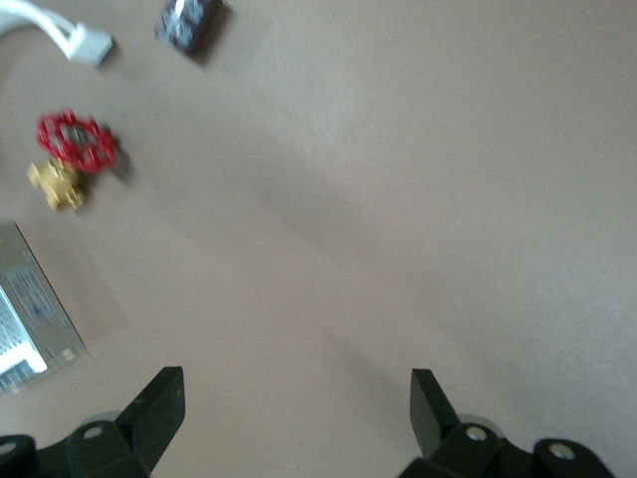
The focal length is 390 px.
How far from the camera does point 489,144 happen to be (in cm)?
24.4

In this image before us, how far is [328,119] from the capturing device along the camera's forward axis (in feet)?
0.871

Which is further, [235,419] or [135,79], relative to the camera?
[235,419]

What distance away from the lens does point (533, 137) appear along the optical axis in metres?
0.238

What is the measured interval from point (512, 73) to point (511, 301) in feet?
0.475

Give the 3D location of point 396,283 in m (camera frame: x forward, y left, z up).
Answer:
(0.270, -0.052, -0.028)

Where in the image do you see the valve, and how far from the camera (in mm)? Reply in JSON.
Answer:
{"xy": [72, 154], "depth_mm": 271}

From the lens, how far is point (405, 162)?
25.8 centimetres

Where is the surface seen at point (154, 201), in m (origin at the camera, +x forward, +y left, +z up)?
(0.305, 0.133, 0.033)

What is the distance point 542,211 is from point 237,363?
0.247 metres

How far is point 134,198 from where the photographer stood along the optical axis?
12.19 inches

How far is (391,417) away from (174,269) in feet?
0.667

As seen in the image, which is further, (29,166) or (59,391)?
(59,391)

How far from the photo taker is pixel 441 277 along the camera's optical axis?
26.3 cm

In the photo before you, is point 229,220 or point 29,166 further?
point 29,166

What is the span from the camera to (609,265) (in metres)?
0.238

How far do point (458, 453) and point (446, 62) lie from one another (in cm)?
22.8

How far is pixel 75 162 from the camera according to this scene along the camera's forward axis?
10.70 inches
